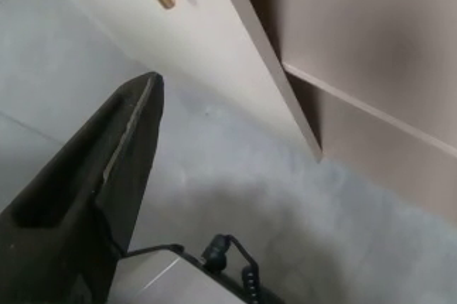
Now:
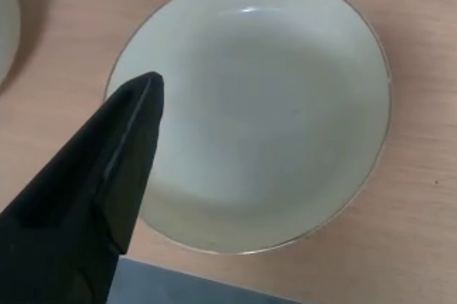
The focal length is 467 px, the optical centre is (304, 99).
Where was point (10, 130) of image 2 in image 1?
out of view
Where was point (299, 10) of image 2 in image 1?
out of view
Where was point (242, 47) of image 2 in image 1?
out of view
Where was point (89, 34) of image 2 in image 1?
out of view
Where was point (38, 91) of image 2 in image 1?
out of view
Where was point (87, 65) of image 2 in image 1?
out of view
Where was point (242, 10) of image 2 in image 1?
out of view
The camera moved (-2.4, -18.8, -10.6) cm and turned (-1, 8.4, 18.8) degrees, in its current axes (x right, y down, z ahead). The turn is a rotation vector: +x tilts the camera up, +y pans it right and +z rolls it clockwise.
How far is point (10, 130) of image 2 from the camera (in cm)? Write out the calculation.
Same point in image 1: out of view, so can't triangulate
Depth by eye ≈ 28.5 cm
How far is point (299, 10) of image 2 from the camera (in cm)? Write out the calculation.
Same point in image 1: out of view, so can't triangulate
Depth by eye ≈ 27.8 cm
